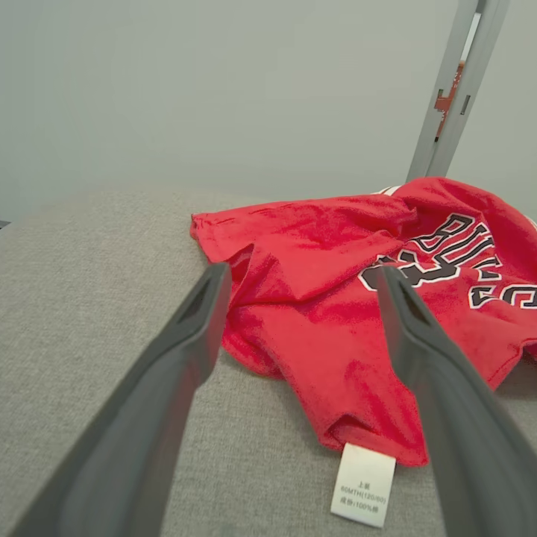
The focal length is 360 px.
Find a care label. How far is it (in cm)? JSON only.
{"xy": [366, 470], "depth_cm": 18.4}
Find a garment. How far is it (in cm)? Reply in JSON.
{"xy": [518, 304], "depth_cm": 29.8}
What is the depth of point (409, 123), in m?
0.70
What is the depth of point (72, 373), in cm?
21.9
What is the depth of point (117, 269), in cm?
30.6
